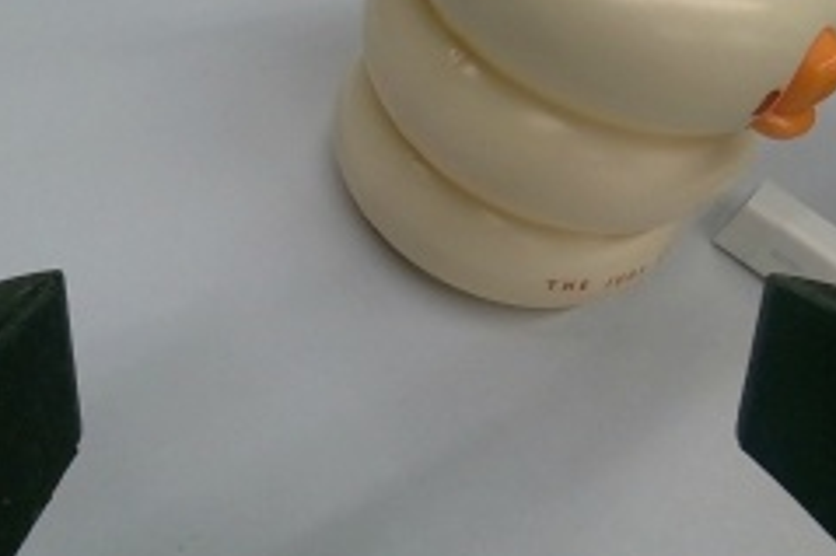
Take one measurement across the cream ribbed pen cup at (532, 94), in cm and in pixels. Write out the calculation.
Actual size ≈ 11.2 cm
Edges: (344, 94), (830, 94)
Size in the image = 830 − 344 = 486 px
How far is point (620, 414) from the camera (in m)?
0.20
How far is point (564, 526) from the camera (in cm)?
17.8
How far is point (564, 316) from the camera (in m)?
0.21
